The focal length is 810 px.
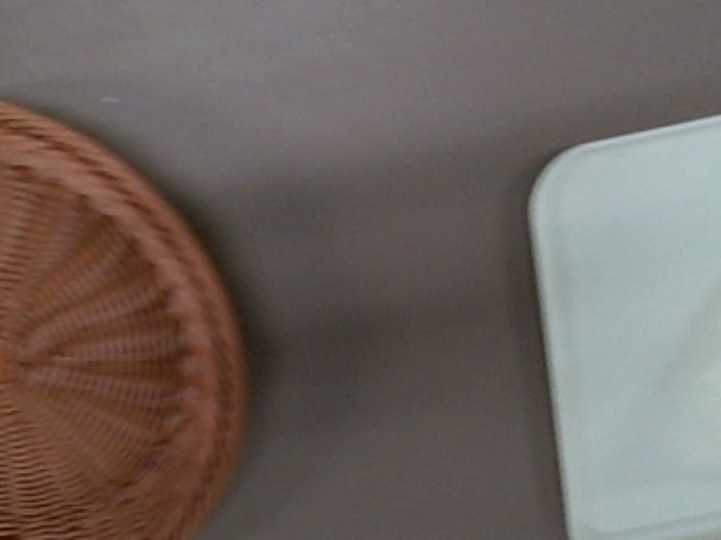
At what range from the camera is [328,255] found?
45.7 cm

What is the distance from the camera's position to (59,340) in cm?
44.2

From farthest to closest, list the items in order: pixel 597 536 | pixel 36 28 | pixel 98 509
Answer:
pixel 597 536 > pixel 98 509 > pixel 36 28

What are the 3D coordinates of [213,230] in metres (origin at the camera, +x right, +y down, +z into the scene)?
(-0.081, -0.021, 0.448)

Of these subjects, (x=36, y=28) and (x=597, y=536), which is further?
(x=597, y=536)

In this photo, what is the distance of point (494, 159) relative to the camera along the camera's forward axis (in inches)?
17.72

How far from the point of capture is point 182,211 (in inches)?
17.52

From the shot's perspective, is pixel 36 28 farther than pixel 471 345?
No

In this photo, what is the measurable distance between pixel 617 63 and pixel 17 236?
32.9 cm

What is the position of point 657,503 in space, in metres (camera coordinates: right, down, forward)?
(0.187, 0.148, 0.508)

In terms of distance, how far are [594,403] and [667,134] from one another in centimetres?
15.7

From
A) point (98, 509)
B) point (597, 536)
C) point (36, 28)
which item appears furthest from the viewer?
point (597, 536)

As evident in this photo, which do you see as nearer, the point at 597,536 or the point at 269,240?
the point at 269,240

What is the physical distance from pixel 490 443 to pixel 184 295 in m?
0.21

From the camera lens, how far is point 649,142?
452 mm

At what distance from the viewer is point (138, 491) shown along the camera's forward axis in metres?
0.46

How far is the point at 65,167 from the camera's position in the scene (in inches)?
15.15

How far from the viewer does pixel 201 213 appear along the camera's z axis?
44.6cm

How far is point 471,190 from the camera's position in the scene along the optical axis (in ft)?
1.49

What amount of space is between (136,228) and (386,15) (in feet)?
0.55

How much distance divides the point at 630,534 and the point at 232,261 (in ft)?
1.00

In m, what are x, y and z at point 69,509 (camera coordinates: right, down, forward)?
(-0.178, 0.146, 0.470)

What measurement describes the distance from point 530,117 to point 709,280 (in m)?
0.14
